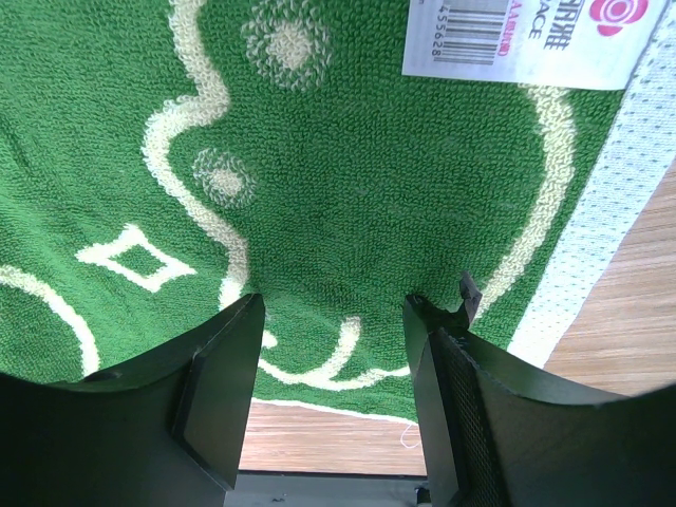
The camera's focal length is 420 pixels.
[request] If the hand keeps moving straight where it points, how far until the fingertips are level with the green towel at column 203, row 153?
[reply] 1.6 centimeters.
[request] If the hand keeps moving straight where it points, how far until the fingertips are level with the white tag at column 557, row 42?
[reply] 0.8 centimeters.
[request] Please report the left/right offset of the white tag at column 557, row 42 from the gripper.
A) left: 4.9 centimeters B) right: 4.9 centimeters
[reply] B
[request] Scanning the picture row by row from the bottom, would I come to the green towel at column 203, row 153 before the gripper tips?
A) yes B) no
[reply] B
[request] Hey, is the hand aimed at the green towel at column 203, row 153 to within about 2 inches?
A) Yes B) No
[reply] B
